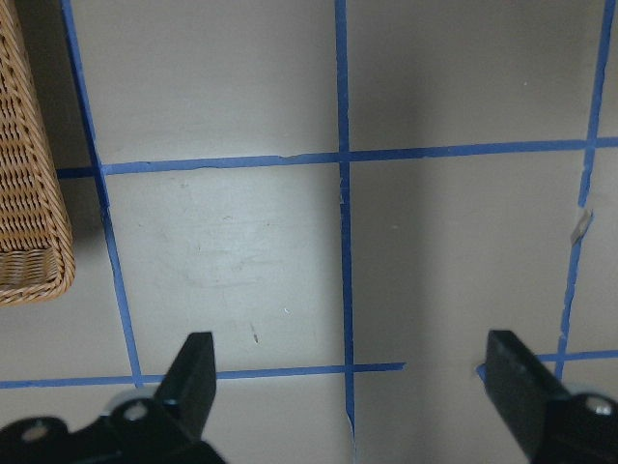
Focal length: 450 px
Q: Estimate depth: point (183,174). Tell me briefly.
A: Point (183,174) is at a depth of 44 cm.
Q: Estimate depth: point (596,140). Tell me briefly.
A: Point (596,140) is at a depth of 44 cm.
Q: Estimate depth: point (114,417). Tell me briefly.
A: Point (114,417) is at a depth of 10 cm.
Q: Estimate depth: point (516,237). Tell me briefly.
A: Point (516,237) is at a depth of 47 cm.
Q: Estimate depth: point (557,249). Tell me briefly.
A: Point (557,249) is at a depth of 47 cm.
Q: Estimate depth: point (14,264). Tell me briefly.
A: Point (14,264) is at a depth of 44 cm.
